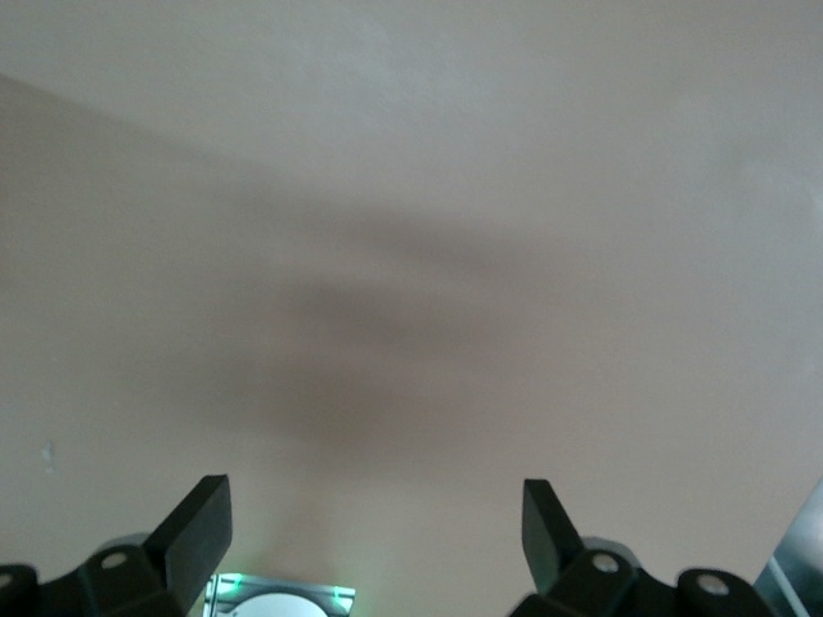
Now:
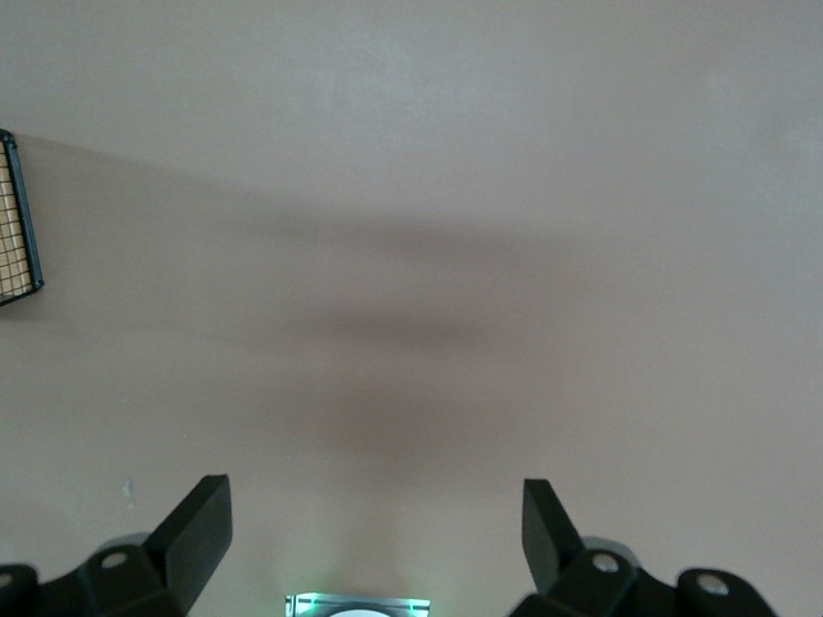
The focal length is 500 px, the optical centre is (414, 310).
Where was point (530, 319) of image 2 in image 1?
[483, 318]
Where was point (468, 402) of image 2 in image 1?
[413, 396]
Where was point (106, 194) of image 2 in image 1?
[52, 139]
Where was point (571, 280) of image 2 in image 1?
[527, 285]
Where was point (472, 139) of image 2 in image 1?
[444, 131]
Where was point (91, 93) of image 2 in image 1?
[44, 26]
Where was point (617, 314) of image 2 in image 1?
[568, 322]
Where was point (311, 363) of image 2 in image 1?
[258, 340]
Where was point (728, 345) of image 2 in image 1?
[669, 363]
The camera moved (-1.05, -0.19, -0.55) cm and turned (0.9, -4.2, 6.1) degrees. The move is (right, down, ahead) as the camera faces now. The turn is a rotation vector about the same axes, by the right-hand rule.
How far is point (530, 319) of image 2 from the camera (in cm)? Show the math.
Match in image 1: (483, 318)
Lens distortion: small
Corrected for the turn = (483, 318) rotated by (-0.9, 4.2, -6.1) degrees = (522, 317)
Shift in x = 522 - 530 = -8 px, too small to triangulate
Depth: about 55.4 cm
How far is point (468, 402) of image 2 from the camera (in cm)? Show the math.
Match in image 1: (413, 396)
Lens distortion: small
Corrected for the turn = (413, 396) rotated by (-0.9, 4.2, -6.1) degrees = (459, 402)
Shift in x = 459 - 468 = -9 px, too small to triangulate
Depth: about 58.4 cm
